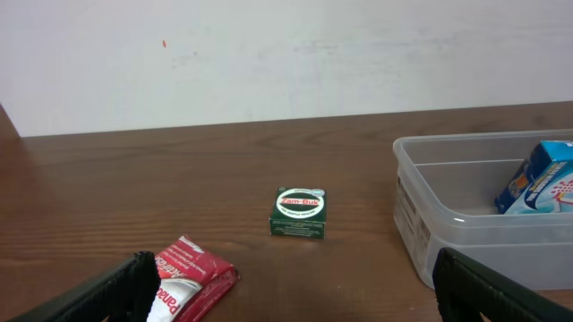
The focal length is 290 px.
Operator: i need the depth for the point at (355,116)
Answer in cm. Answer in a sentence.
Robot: The point at (355,116) is at a depth of 61.3 centimeters.
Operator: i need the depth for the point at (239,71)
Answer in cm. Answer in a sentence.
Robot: The point at (239,71) is at a depth of 56.2 centimeters.
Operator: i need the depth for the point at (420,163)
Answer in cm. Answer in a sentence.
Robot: The point at (420,163) is at a depth of 32.0 centimeters.
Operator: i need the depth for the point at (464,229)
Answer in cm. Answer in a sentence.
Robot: The point at (464,229) is at a depth of 20.7 centimeters.
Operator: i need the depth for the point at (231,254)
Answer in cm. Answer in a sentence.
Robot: The point at (231,254) is at a depth of 31.6 centimeters.
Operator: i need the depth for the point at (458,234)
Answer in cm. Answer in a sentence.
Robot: The point at (458,234) is at a depth of 21.2 centimeters.
